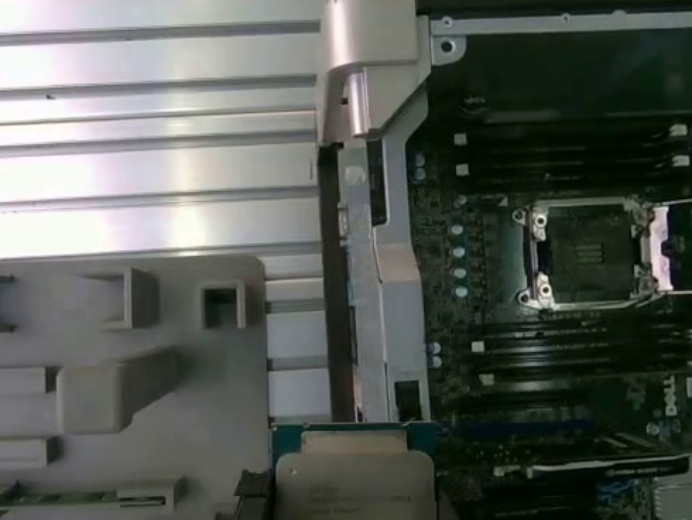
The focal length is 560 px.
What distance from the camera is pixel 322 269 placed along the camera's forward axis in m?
0.39

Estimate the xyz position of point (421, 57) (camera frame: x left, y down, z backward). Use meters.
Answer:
(-0.031, -0.083, -0.234)

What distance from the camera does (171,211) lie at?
0.39 meters

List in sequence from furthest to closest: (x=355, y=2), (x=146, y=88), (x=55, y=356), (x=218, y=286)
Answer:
(x=146, y=88) > (x=55, y=356) > (x=218, y=286) > (x=355, y=2)

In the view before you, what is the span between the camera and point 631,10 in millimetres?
242

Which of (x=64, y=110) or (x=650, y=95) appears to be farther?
(x=64, y=110)

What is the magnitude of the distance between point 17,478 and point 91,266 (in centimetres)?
15.0

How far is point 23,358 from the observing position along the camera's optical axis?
0.36 metres

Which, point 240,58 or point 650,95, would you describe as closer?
point 650,95

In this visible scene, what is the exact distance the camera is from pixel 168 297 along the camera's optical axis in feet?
1.24

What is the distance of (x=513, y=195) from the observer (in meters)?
0.39

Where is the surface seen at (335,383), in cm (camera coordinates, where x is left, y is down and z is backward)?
(0.7, 8.2, -37.0)

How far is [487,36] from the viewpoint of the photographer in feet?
0.79

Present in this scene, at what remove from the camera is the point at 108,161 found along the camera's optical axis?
38.7 cm

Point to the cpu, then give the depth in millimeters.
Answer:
(352, 509), 140 millimeters

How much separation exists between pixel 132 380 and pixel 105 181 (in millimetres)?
183

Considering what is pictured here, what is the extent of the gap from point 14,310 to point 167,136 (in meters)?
0.16

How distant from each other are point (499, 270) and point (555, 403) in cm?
9.7
